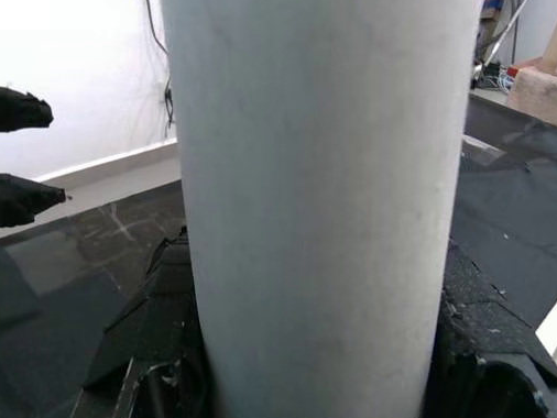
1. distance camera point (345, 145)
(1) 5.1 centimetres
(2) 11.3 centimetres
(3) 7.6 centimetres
(1) 5.1 centimetres
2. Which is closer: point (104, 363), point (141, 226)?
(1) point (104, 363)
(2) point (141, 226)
(1) point (104, 363)
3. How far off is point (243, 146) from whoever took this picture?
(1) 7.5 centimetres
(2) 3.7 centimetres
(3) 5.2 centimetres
(3) 5.2 centimetres
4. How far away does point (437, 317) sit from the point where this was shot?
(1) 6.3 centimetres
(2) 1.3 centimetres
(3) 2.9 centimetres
(1) 6.3 centimetres
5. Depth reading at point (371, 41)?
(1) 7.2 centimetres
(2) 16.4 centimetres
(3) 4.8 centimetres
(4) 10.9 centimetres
(3) 4.8 centimetres
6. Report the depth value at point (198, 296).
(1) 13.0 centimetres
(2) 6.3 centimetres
(2) 6.3 centimetres
